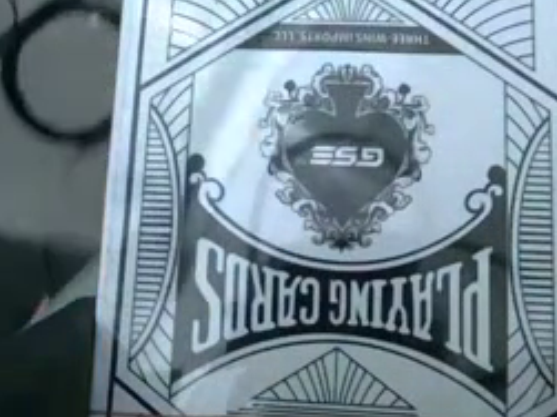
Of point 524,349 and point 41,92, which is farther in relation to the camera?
point 41,92

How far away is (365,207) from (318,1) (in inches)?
1.43

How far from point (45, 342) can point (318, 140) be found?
0.052 metres

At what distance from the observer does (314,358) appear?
0.354 feet

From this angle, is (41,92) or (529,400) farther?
(41,92)

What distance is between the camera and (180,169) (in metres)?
0.115

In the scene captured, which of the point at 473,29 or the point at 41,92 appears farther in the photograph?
the point at 41,92

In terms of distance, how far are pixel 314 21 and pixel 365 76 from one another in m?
0.013

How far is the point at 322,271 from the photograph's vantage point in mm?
110

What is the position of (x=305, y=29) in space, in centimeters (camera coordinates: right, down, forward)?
(0.4, -3.0, 11.9)

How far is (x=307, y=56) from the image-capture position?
0.118 metres

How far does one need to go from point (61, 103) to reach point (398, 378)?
4.915ft

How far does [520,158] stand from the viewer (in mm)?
113

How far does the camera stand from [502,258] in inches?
4.32

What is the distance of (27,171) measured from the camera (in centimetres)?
141.3

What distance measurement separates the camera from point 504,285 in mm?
109

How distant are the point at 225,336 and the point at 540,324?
47 millimetres

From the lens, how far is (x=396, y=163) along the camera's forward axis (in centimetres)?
11.4

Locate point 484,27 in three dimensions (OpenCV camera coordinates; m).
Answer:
(0.033, -0.029, 0.117)

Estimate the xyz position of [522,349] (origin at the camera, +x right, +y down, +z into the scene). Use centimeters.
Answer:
(3.6, 2.1, 10.7)

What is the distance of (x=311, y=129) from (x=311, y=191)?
0.034 ft
